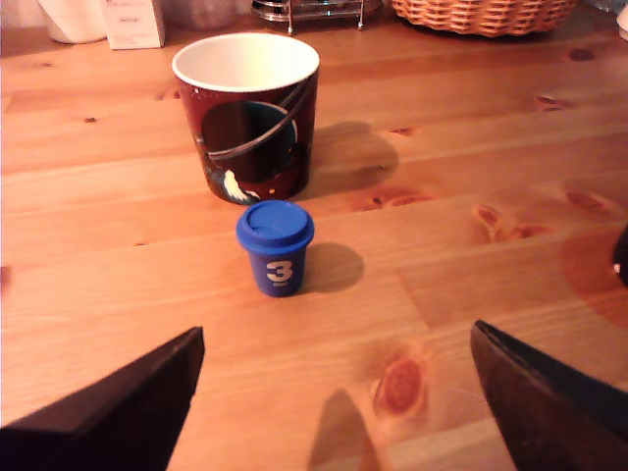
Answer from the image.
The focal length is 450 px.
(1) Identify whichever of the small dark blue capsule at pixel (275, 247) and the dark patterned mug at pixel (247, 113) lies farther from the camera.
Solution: dark patterned mug
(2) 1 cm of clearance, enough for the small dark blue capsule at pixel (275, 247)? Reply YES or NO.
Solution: NO
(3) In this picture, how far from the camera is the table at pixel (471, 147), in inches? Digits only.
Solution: 13.3
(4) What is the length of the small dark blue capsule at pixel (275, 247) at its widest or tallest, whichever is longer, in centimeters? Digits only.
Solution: 4.8
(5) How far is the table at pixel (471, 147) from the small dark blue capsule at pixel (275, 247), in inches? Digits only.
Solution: 8.2
